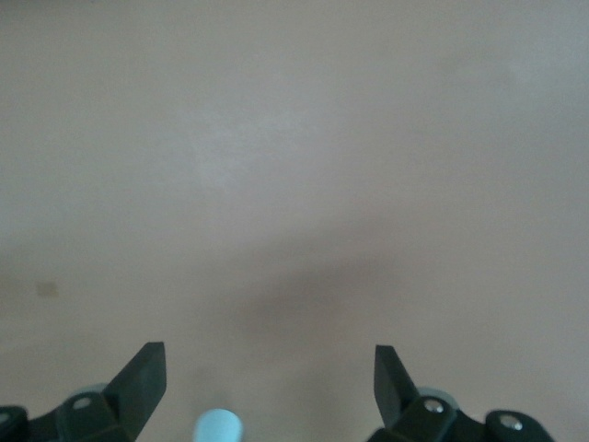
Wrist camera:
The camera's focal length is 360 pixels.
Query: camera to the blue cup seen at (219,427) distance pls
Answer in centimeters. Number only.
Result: 55.6
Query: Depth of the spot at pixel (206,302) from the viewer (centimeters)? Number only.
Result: 58.6
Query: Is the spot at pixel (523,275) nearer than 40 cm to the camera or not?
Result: no
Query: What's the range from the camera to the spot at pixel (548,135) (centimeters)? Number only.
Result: 60.5
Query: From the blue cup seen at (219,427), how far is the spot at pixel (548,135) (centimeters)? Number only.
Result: 72.8
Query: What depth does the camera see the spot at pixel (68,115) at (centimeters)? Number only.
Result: 53.6
